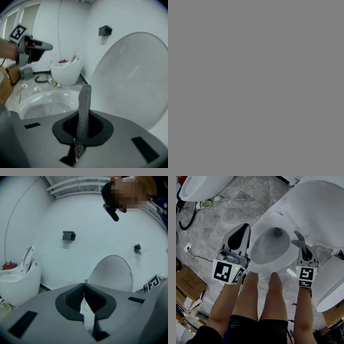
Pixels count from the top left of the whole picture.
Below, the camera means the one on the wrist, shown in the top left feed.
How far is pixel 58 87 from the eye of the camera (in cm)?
104.5

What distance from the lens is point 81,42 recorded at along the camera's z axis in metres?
1.35

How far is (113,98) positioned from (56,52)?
1.83 metres

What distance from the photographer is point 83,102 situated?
9.4 cm

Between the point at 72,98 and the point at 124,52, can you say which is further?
the point at 72,98

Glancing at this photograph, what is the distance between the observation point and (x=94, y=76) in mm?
323

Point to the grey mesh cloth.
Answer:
(84,105)

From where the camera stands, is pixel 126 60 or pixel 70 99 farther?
pixel 70 99

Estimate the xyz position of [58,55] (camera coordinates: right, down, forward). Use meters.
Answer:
(-0.805, -0.911, 1.383)

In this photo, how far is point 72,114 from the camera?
3.08 inches

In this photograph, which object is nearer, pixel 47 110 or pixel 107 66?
pixel 107 66

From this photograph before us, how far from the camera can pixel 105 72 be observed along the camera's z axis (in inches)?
9.79

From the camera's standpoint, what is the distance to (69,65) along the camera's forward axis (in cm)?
86.4

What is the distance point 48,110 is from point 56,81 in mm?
911

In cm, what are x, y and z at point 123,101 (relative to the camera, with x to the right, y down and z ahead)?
(15.4, 6.9, 15.7)

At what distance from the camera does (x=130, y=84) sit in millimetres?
141

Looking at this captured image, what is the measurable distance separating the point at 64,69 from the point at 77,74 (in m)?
0.28

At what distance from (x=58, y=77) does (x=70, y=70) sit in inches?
11.35
